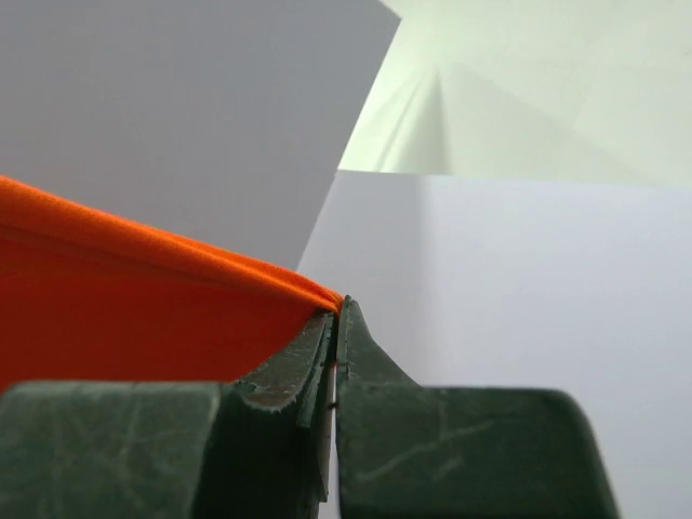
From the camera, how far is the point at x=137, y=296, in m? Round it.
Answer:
0.13 meters
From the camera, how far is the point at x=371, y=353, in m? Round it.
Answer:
0.10 meters
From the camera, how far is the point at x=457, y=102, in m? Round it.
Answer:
0.79 meters
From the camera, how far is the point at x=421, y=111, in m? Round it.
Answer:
0.82 meters
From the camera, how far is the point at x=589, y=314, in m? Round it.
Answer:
0.45 meters
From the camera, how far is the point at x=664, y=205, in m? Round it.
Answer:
0.47 meters
